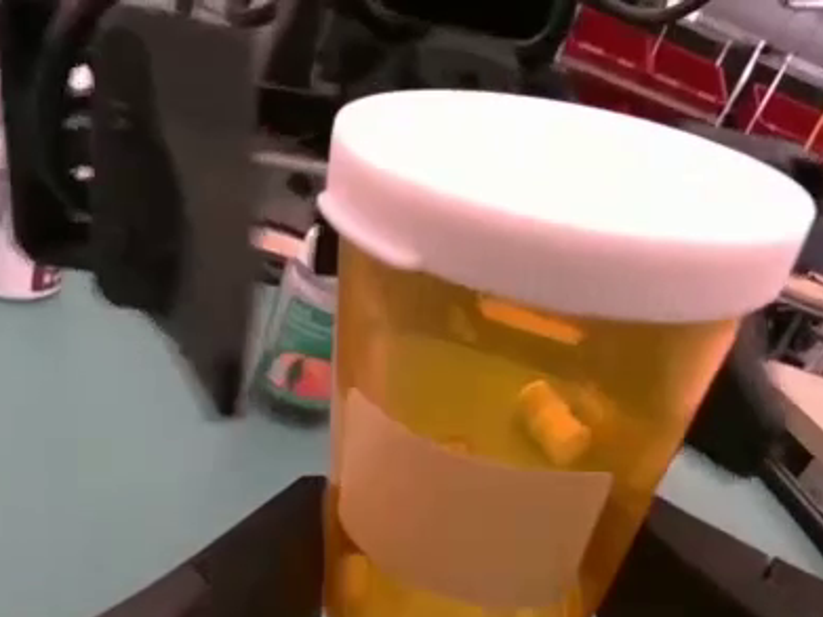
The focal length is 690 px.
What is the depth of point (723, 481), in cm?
57.7
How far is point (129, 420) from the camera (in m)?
0.374
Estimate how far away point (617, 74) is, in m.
4.007
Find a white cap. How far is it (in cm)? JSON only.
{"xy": [575, 209], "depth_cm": 5.8}
